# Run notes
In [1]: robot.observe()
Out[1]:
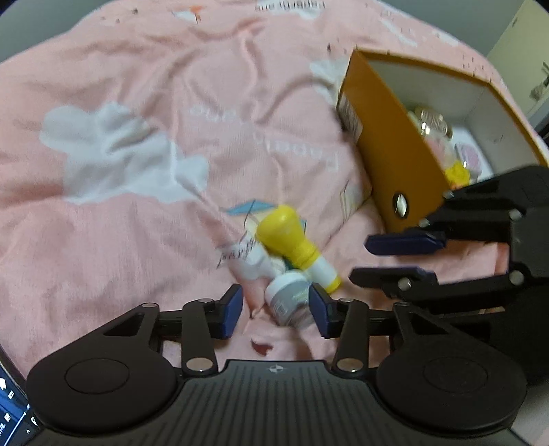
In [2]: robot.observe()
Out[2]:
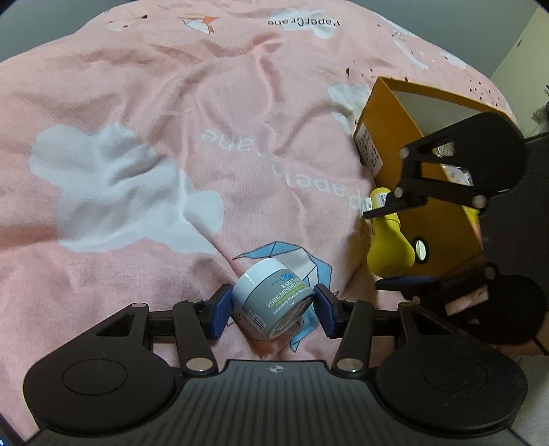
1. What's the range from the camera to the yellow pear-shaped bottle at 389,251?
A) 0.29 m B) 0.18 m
B
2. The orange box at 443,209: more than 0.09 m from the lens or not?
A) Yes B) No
A
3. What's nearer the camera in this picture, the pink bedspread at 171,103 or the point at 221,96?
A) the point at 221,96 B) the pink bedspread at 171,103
B
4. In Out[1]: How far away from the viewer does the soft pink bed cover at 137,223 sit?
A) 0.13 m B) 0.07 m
A
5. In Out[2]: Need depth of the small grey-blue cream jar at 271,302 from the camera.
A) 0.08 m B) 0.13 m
B
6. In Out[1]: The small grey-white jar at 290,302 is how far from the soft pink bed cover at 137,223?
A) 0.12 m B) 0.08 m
A
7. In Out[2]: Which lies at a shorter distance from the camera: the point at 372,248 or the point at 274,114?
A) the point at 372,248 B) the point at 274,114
A
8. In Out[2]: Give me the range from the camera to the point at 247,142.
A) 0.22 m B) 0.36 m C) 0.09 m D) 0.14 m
A
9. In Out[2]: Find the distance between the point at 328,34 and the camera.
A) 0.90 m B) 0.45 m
B
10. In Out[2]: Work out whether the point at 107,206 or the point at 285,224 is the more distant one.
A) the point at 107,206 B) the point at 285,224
B
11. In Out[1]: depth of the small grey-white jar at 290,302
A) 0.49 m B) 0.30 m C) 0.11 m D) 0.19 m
D
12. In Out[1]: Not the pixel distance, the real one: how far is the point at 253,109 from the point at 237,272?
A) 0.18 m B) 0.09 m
A
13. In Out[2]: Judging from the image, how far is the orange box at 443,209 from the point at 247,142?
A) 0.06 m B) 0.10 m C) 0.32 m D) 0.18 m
D
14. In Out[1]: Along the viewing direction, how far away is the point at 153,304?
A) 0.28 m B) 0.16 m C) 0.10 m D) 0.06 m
C
